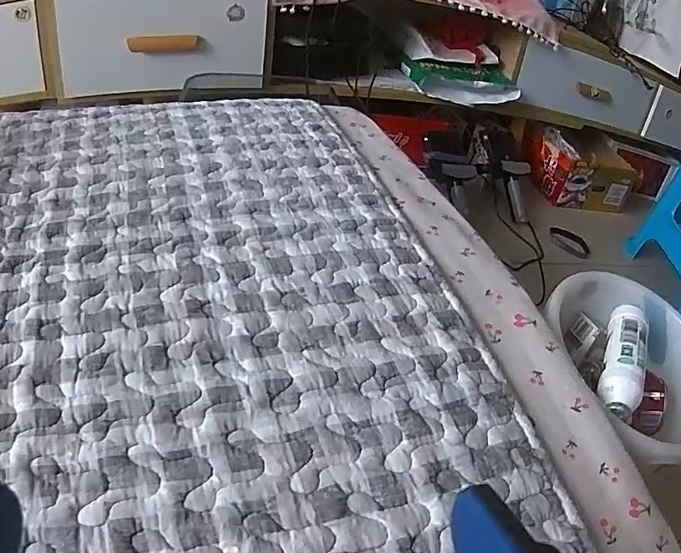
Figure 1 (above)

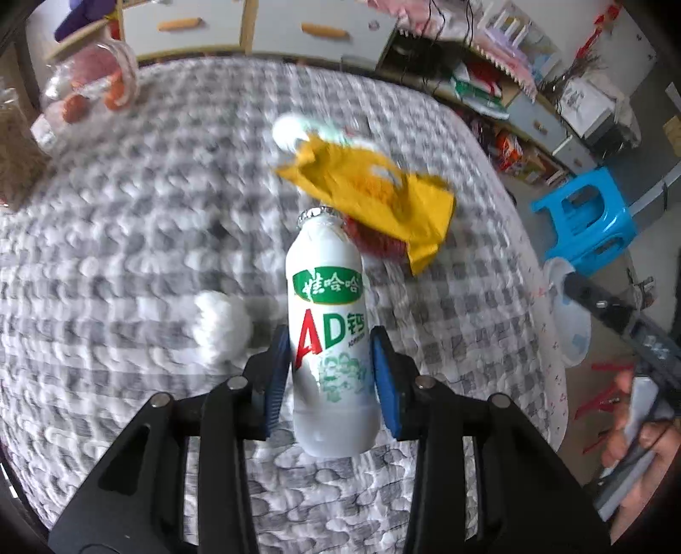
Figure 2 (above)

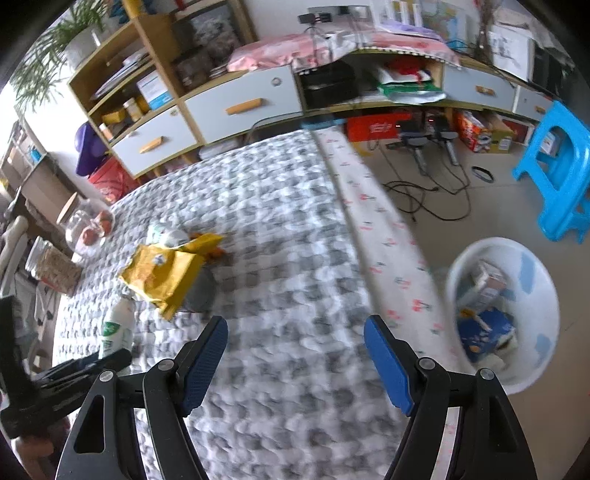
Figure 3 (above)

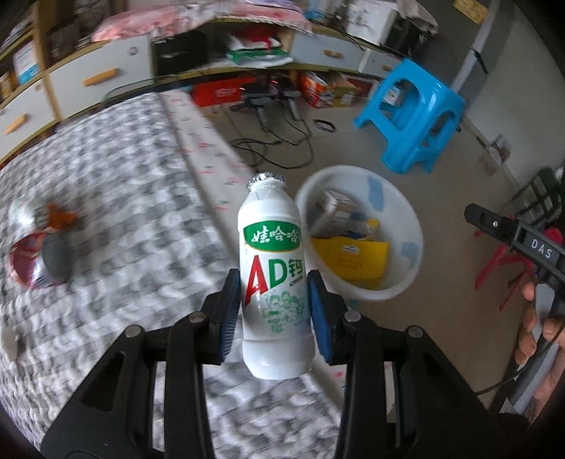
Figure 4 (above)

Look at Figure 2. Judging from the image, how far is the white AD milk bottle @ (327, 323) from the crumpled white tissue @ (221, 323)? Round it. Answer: 7 cm
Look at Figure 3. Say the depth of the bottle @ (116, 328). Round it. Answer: 17 cm
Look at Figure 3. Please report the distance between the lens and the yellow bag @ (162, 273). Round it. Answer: 21 cm
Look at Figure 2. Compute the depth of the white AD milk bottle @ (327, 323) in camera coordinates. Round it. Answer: 10 cm
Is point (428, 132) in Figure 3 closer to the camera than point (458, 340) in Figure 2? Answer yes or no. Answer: no
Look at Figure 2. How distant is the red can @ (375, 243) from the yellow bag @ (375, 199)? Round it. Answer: 3 cm
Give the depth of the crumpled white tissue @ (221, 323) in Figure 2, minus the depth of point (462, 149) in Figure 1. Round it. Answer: -90 cm
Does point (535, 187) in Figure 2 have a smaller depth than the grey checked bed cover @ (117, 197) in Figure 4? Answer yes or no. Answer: no
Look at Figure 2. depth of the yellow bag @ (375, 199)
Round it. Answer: 15 cm
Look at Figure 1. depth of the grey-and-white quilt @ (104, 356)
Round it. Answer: 26 cm
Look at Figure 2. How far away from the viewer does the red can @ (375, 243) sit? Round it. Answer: 17 cm
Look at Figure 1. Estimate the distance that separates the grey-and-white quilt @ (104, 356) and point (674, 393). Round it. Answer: 49 cm
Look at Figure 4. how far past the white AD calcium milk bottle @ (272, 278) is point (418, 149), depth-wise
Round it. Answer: 63 cm
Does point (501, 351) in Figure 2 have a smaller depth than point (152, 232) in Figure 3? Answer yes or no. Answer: yes
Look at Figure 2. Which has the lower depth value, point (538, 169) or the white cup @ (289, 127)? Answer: the white cup @ (289, 127)
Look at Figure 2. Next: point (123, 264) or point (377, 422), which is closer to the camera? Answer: point (377, 422)
